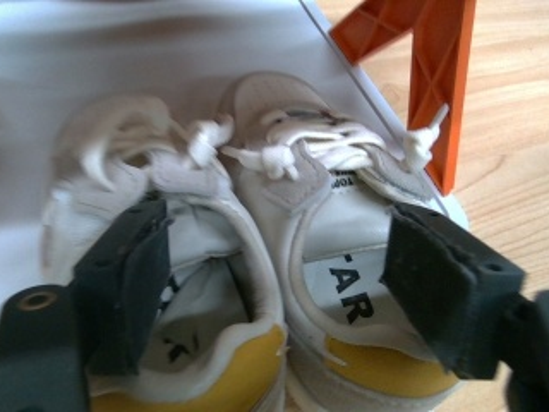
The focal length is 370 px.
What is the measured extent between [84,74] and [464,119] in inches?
9.63

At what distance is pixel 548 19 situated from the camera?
1.148ft

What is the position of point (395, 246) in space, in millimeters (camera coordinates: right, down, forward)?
(30, 10, 98)

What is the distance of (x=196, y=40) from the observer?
0.247 metres

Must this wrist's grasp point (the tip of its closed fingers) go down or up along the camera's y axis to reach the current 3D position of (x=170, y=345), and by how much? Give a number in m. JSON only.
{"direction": "down", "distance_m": 0.026}

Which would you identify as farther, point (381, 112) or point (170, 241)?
point (381, 112)

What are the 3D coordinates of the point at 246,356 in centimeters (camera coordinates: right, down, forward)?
(-0.5, 2.8, 6.8)

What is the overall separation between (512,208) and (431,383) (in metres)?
0.177

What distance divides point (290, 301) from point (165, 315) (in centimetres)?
3.2

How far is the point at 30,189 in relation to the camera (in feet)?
0.550

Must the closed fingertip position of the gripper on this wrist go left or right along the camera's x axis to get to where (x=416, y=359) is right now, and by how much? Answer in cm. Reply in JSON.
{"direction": "right", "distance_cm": 3.1}

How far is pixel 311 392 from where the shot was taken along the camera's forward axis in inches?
3.54

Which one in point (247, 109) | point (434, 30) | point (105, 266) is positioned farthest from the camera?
point (434, 30)

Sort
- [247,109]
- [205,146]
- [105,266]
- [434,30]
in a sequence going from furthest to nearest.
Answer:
[434,30] → [247,109] → [205,146] → [105,266]

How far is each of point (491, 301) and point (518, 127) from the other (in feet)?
0.782

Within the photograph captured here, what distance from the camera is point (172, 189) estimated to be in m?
0.099

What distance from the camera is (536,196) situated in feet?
0.753

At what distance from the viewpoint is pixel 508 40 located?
32.3 centimetres

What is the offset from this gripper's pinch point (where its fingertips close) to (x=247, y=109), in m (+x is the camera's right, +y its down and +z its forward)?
(-0.010, -0.046, 0.032)

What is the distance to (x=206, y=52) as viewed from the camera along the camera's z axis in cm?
24.2

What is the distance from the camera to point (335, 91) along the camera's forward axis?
238mm

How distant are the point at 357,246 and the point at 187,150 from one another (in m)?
0.056

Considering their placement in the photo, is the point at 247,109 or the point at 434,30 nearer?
the point at 247,109

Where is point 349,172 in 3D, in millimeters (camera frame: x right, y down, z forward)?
(23, -11, 122)

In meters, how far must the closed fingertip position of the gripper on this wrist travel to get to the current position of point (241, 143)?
0.033

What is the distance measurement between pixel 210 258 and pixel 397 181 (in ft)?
0.211
